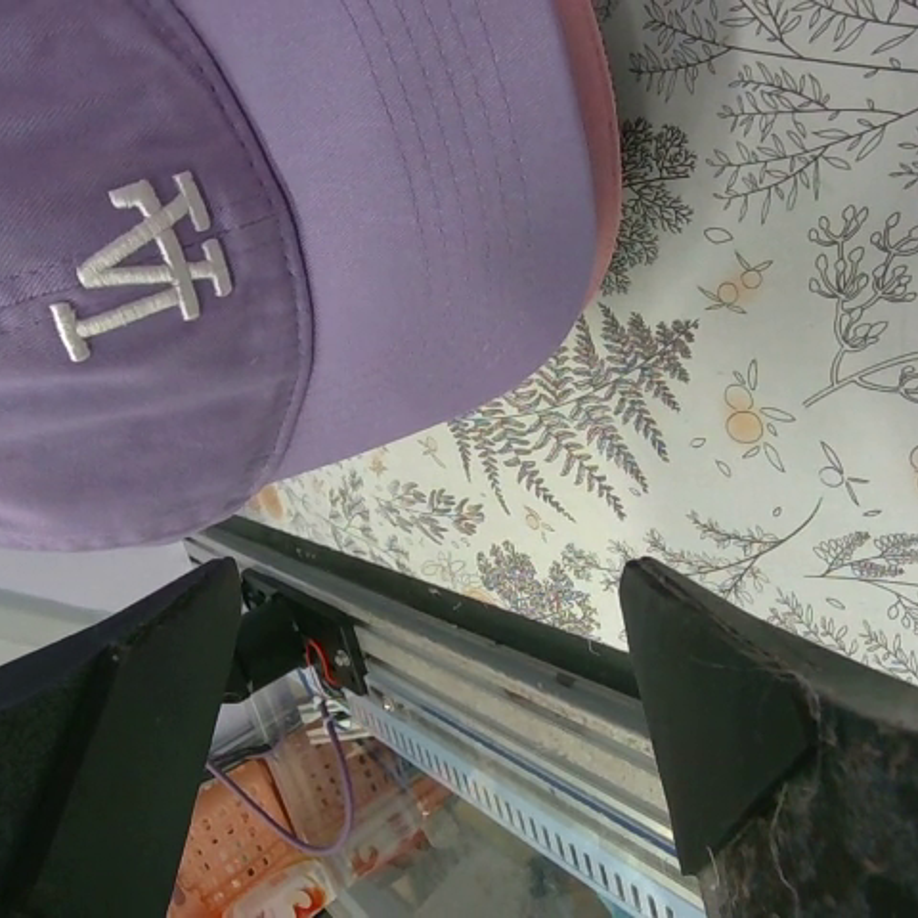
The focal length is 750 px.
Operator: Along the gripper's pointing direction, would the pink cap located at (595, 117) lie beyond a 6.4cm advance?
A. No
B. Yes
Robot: B. Yes
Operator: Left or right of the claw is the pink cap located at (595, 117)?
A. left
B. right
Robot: B. right
